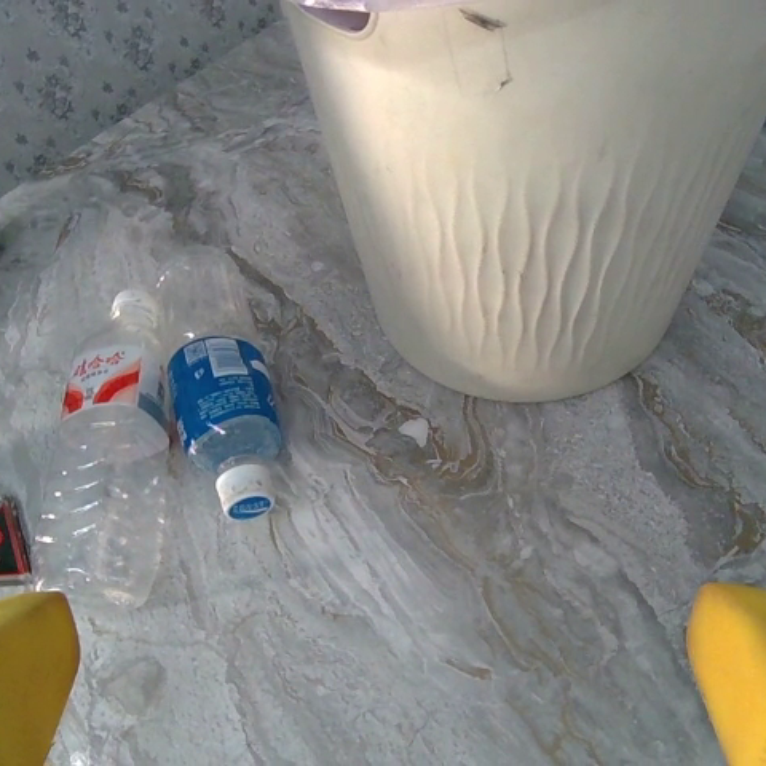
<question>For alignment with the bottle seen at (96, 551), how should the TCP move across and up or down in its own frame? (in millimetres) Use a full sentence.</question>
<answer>In the tool frame, pointing the fingers straight at the bottle seen at (96, 551) calls for a shift of 176 millimetres to the left and 188 millimetres down.</answer>
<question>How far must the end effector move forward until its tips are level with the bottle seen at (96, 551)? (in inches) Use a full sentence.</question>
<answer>For the fingertips to be even with the bottle seen at (96, 551), the arm must advance 9.3 inches.</answer>
